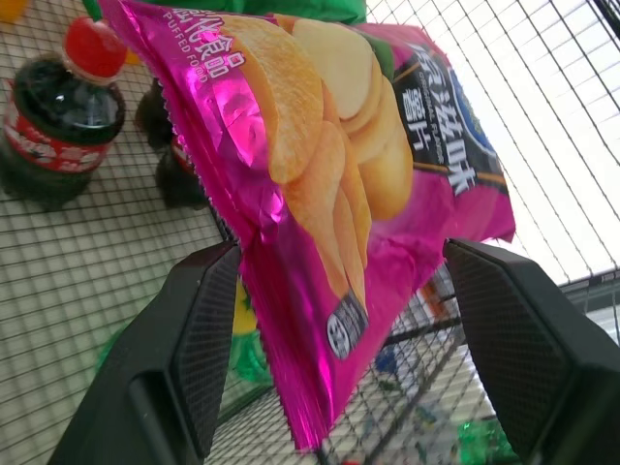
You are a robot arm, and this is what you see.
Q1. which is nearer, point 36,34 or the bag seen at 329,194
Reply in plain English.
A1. It's the bag seen at 329,194.

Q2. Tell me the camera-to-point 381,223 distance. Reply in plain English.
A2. The camera is 129 millimetres from point 381,223.

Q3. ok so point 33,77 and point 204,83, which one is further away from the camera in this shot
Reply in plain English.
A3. Point 33,77 is the more distant one.

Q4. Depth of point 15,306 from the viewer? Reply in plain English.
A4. 261 millimetres, roughly.

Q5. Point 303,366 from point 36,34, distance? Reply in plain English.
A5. It's about 419 millimetres.

